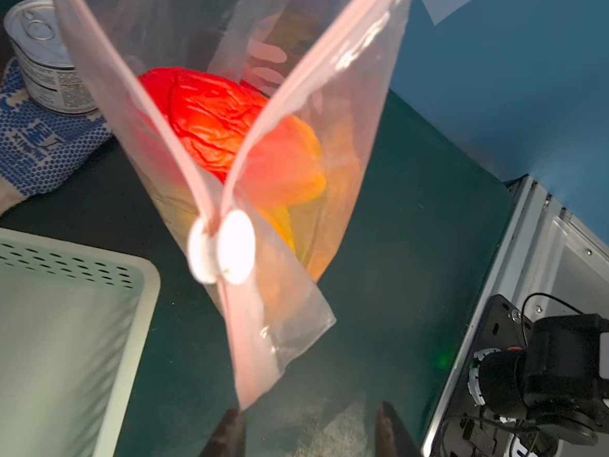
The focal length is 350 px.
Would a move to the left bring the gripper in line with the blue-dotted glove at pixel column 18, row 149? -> yes
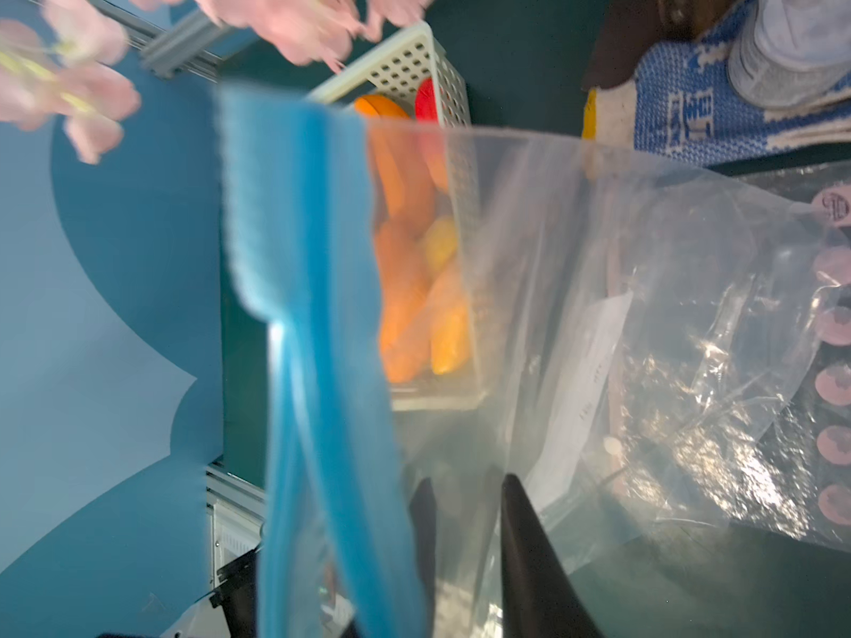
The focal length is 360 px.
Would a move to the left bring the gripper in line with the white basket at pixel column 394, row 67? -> yes
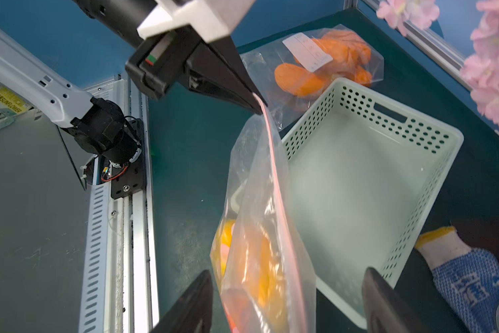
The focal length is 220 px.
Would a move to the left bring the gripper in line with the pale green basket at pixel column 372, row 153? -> no
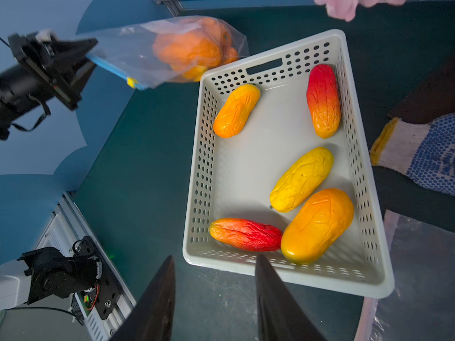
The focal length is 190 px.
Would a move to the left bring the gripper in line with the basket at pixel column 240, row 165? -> no
